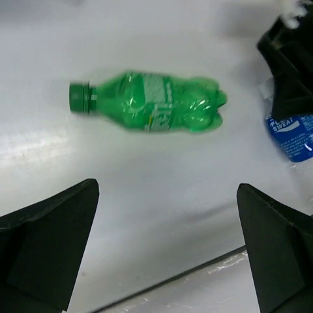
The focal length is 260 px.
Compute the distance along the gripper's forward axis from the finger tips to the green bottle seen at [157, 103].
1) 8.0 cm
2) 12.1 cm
2) 12.1 cm
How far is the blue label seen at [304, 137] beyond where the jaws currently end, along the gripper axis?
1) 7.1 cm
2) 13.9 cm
2) 13.9 cm
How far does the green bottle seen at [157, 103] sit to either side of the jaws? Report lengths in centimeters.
left by 1.4 cm
